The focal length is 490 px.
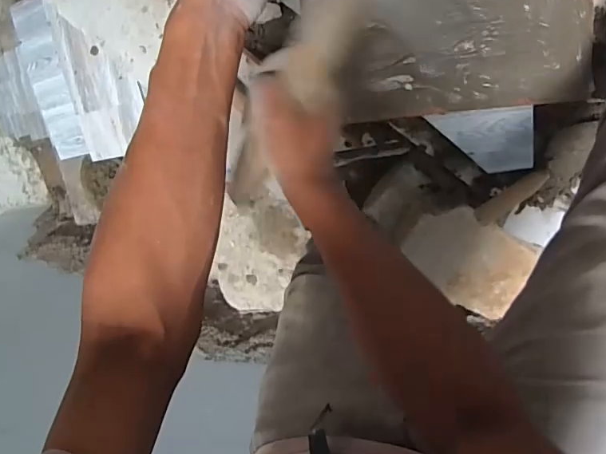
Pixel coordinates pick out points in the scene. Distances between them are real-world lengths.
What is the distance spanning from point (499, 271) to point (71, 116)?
3.336 feet

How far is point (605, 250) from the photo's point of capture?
0.378 meters

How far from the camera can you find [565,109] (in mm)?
651

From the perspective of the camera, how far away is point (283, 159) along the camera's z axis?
37.6 centimetres

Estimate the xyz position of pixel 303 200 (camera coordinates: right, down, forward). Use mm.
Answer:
(0, -21, 384)

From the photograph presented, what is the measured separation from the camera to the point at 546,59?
585 mm

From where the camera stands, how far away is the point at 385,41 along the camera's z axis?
1.914 ft

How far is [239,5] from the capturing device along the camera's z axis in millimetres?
324

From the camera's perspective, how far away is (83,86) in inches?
39.47

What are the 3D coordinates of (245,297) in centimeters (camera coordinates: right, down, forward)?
(-16.7, 20.4, 140.2)

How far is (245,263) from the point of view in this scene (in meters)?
1.338

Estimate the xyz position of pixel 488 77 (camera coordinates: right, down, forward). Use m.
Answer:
(0.250, -0.201, 0.608)

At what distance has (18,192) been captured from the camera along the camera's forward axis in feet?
9.533
